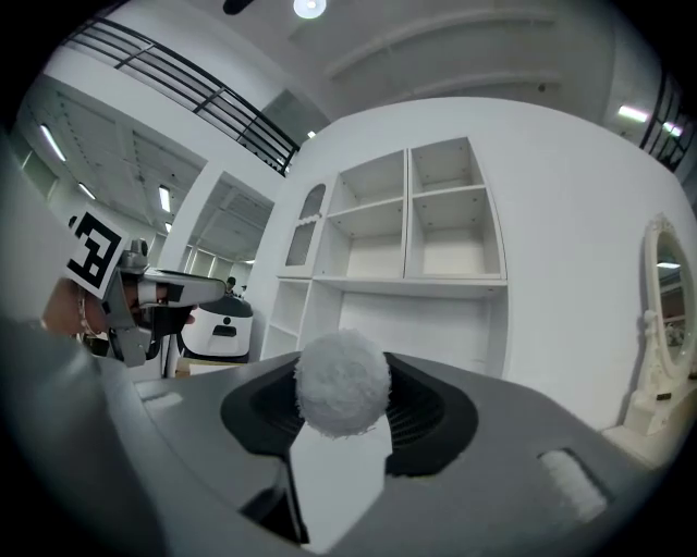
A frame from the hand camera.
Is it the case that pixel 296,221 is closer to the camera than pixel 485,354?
No
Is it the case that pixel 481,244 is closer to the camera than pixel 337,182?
Yes
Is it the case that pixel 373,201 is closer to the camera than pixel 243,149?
Yes
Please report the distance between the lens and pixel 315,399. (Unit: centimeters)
~7.4 centimetres
